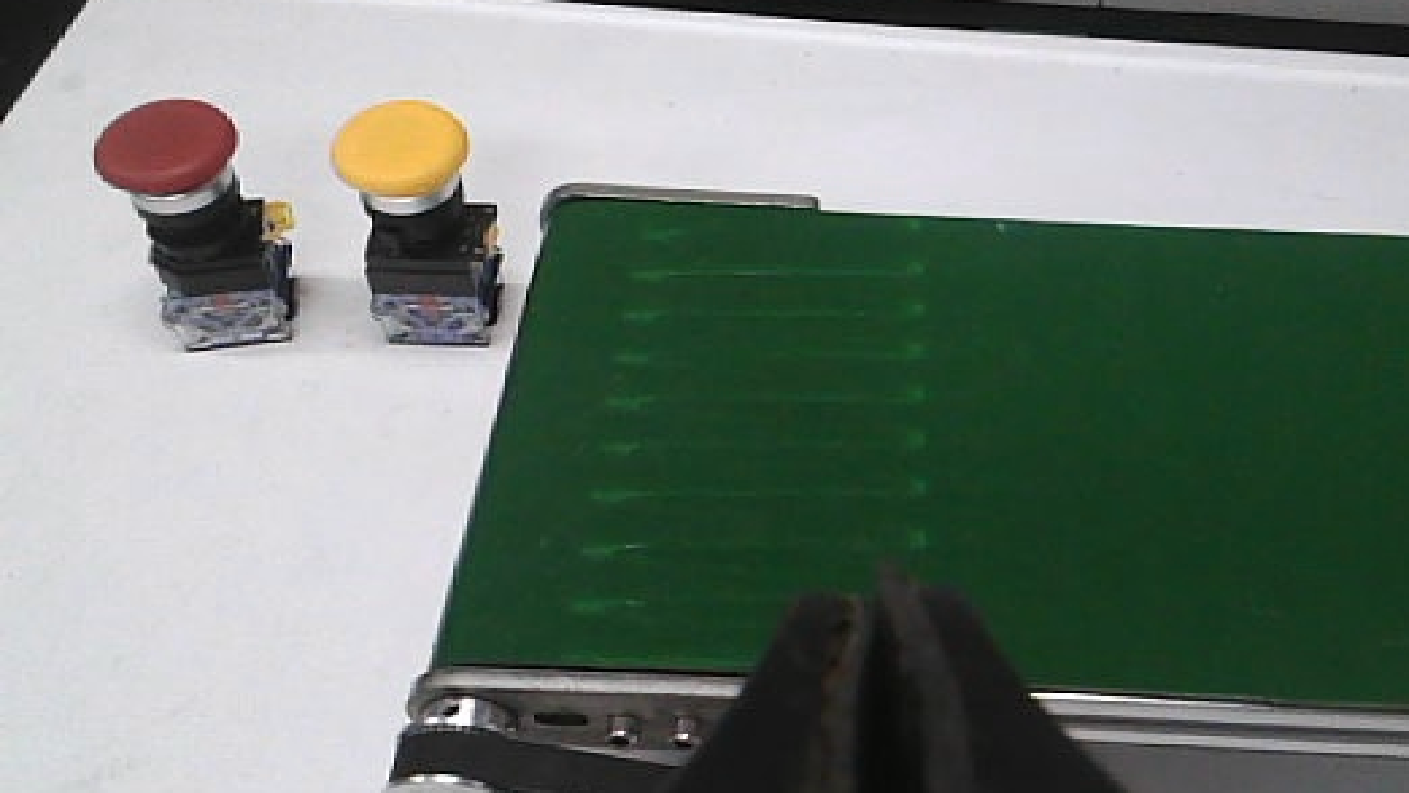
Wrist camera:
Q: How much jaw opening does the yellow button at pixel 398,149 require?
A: 3.7 cm or so.
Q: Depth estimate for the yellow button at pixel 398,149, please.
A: I'd say 38.3 cm.
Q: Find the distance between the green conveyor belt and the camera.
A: Depth: 33.3 cm.
